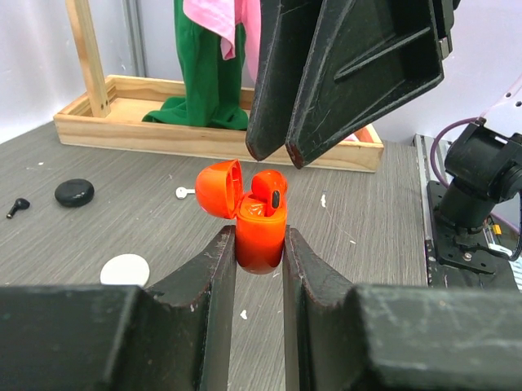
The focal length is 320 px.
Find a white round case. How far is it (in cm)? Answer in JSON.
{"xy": [126, 270], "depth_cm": 34.3}
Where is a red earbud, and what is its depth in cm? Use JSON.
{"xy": [269, 186], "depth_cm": 12.5}
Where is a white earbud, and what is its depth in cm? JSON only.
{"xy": [184, 192], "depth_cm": 47.9}
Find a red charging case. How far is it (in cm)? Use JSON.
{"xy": [261, 244], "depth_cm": 12.4}
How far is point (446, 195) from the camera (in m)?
0.46
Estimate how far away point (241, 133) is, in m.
0.54
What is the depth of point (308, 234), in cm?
43.6
